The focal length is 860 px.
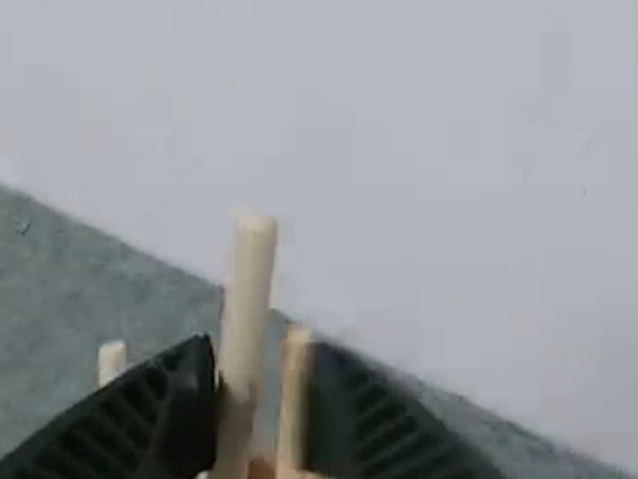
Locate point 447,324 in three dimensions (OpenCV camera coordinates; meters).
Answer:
(0.061, 0.040, 0.418)

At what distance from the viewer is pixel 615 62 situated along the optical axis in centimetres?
32.1

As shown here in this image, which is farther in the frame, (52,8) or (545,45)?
(52,8)

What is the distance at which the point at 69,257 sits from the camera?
0.46m

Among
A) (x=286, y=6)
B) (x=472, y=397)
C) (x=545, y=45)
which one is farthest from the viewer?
(x=472, y=397)

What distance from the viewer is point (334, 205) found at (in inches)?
16.55

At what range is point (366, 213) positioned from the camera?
413 mm

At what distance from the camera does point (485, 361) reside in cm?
41.5

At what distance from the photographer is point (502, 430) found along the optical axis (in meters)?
0.39

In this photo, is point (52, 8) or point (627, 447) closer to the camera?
point (627, 447)

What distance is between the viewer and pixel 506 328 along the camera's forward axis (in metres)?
0.40

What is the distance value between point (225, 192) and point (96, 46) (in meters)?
0.10

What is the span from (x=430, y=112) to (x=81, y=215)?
0.760 feet

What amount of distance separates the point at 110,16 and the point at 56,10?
0.120 ft

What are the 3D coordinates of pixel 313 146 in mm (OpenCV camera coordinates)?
(-3, -44, 410)

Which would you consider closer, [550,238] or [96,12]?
[550,238]

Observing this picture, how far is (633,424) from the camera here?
0.39m

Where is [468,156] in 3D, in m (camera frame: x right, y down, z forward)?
(0.064, -0.036, 0.371)

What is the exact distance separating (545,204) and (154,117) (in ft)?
0.68

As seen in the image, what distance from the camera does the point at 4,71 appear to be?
49.0 centimetres

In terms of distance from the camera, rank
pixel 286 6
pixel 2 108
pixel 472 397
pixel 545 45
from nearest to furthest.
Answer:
pixel 545 45
pixel 286 6
pixel 472 397
pixel 2 108

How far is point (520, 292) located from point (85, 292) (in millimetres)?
212

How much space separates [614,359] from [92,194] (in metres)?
0.30
